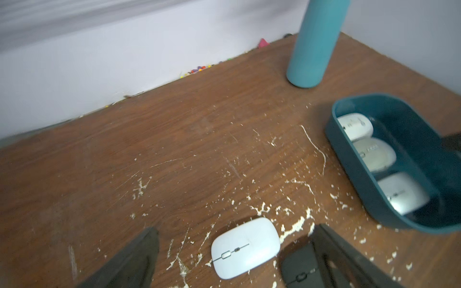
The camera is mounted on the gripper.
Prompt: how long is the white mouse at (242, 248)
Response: Lengthwise, the white mouse at (242, 248) comes in at around 4.3 inches.

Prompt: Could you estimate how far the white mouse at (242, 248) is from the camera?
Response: The camera sees the white mouse at (242, 248) at a depth of 9.8 inches.

